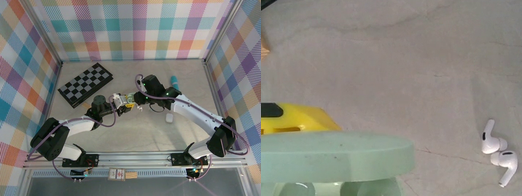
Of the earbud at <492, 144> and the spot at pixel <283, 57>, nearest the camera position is the earbud at <492, 144>.
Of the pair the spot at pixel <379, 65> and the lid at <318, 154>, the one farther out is the spot at pixel <379, 65>.
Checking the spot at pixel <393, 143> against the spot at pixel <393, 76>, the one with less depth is the spot at pixel <393, 143>.
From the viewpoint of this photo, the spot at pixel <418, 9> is 335 millimetres away.
